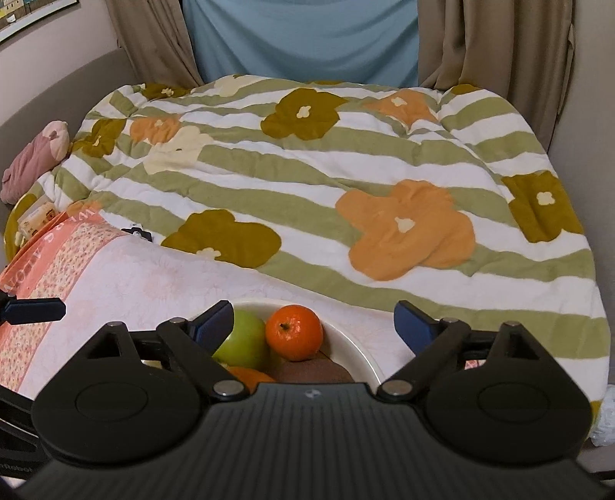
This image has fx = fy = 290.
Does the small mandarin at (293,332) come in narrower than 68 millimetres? yep
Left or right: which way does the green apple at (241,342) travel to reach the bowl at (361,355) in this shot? right
